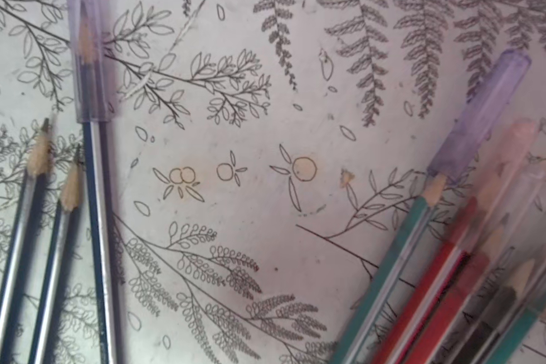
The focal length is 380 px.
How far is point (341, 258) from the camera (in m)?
0.134
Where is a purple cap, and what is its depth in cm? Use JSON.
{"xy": [480, 115], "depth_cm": 13.4}
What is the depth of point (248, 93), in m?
0.129
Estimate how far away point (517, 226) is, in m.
0.136
